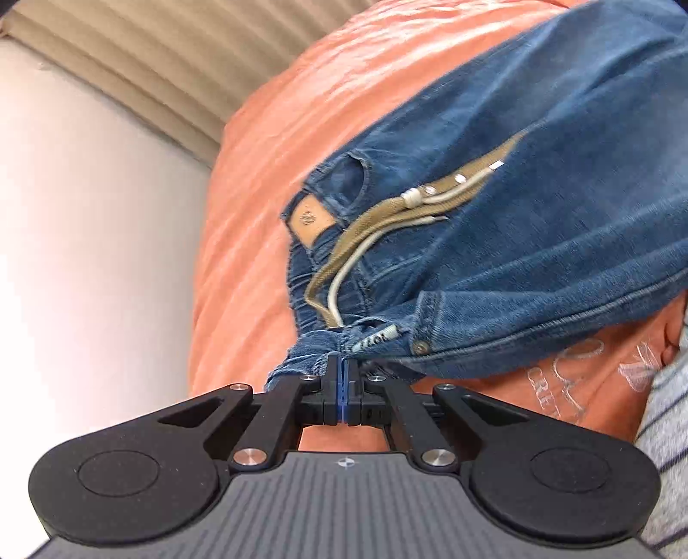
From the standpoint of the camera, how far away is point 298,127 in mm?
520

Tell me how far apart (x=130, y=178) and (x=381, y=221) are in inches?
53.53

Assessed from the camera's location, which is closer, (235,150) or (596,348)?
(596,348)

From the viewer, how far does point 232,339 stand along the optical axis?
37.2 cm

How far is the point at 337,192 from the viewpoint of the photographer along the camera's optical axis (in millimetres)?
358

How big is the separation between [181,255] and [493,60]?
1.23 metres

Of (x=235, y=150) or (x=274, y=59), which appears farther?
(x=274, y=59)

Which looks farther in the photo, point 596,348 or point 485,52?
point 485,52

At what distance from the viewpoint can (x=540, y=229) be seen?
7.50 inches

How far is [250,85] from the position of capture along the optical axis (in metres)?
1.33

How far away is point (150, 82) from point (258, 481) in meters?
1.88

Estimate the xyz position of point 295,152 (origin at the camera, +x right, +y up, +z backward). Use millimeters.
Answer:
(-87, 215, -471)

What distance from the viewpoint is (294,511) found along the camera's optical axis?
45 mm

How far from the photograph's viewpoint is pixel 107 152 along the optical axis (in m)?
1.04

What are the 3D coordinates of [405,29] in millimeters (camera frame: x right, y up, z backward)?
(115, 533, -489)

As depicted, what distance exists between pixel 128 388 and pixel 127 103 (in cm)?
149.0

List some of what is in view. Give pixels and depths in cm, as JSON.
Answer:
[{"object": "orange bed cover", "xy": [267, 172], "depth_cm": 50.0}, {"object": "tan belt", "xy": [386, 219], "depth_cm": 29.3}]

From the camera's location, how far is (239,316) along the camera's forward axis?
0.39 m
